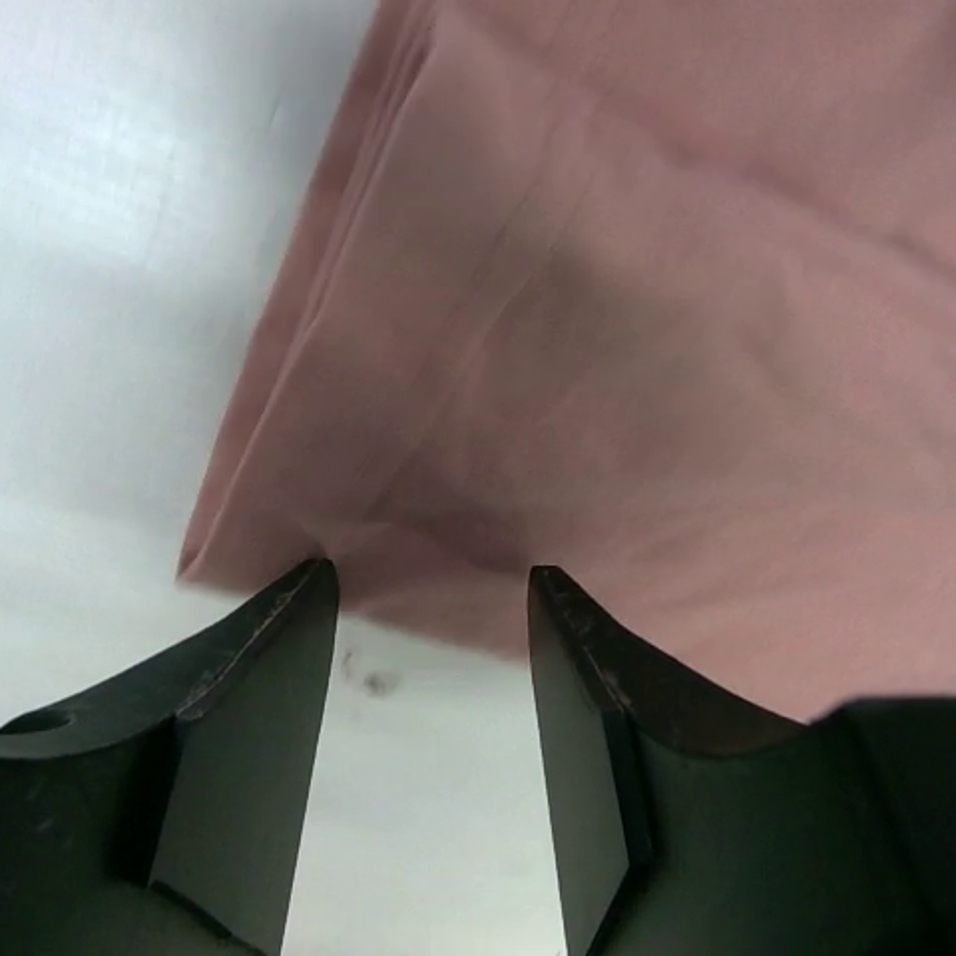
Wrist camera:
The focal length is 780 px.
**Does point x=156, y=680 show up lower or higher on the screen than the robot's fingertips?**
Lower.

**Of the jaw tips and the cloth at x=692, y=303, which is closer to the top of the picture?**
The cloth at x=692, y=303.

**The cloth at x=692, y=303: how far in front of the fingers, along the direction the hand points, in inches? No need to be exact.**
1 in.

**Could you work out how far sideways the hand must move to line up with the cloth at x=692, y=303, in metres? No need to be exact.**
0.04 m to the right.

